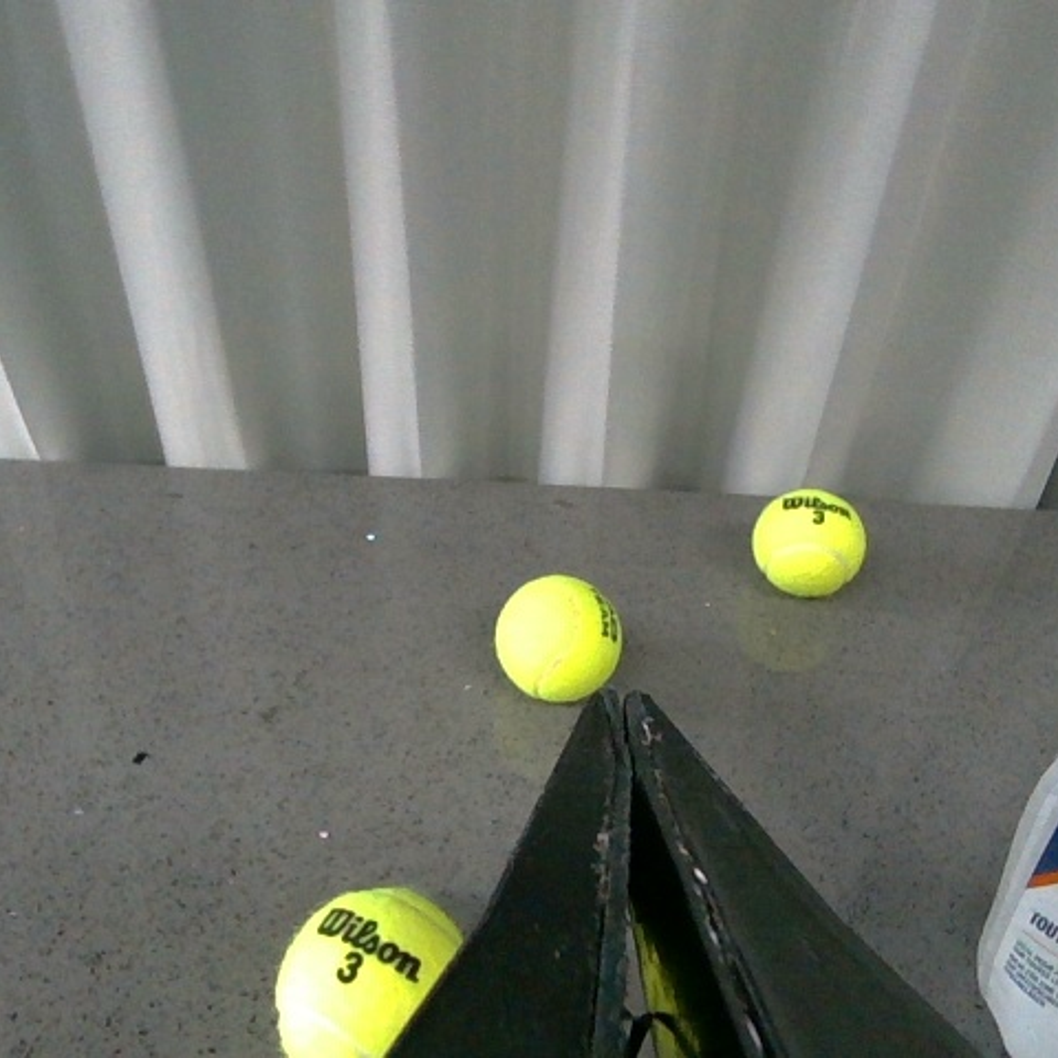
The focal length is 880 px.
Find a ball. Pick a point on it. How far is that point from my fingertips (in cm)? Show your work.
Where the fingertips would meet: at (600, 727), depth ≈ 10.2 cm
Ball: at (556, 629), depth ≈ 44.0 cm
Forward = object depth - fingertip depth = 44.0 - 10.2 = 33.8 cm
Right of the fingertips ≈ 0.8 cm
Down from the fingertips ≈ 2.2 cm
Straight-line distance = √(forward² + right² + down²) = √(33.8² + 0.8² + 2.2²) = 33.9 cm
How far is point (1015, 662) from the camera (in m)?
0.53
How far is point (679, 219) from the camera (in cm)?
55.9
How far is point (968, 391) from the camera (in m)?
0.63
